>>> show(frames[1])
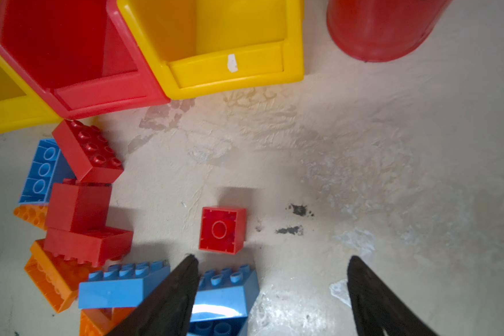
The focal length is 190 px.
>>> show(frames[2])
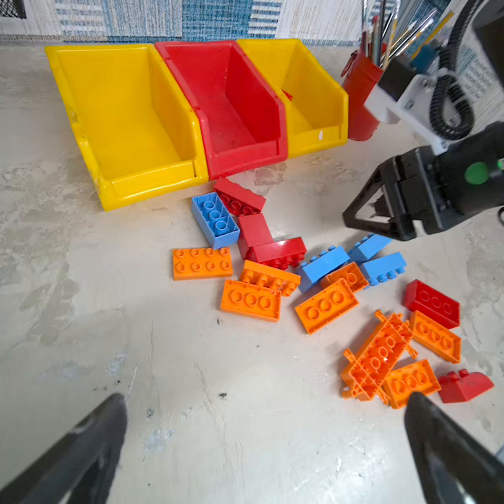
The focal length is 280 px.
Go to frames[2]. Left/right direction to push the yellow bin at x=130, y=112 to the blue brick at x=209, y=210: right.
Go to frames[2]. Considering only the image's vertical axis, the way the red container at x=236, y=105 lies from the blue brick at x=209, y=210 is up.
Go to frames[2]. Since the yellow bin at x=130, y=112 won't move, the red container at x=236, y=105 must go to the left in the image to meet it.
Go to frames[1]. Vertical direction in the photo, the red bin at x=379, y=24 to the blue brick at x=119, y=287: down.
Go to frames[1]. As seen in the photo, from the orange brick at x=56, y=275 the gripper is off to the right.
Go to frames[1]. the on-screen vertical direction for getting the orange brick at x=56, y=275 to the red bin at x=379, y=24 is up
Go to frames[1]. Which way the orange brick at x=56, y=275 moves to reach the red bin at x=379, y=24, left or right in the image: right.
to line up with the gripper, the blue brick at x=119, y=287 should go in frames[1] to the right.
